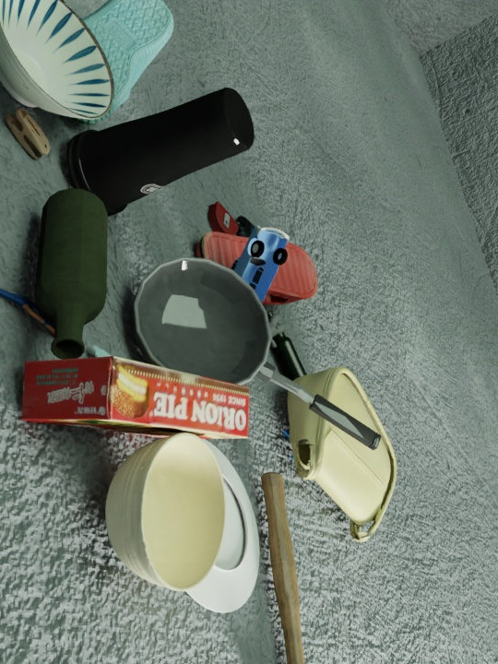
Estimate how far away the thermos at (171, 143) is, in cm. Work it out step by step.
Edges: (73, 186), (245, 102)
Real span across the line of sight ~ 22.5 cm
Span in pixels = sqrt((245 - 73)**2 + (186 - 102)**2) = 191 px
Focal length ~ 850 px
Depth = focal length * real span / span in pixels = 850 * 22.5 / 191 = 100.1 cm
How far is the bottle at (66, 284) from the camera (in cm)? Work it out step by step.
Edges: (71, 188), (68, 358)
Real span across the line of sight ~ 17.4 cm
Span in pixels = sqrt((71 - 68)**2 + (358 - 188)**2) = 170 px
Depth = focal length * real span / span in pixels = 850 * 17.4 / 170 = 87.0 cm
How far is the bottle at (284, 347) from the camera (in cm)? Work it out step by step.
Edges: (267, 307), (299, 377)
Real span across the line of sight ~ 11.9 cm
Span in pixels = sqrt((299 - 267)**2 + (377 - 307)**2) = 77 px
Depth = focal length * real span / span in pixels = 850 * 11.9 / 77 = 131.4 cm
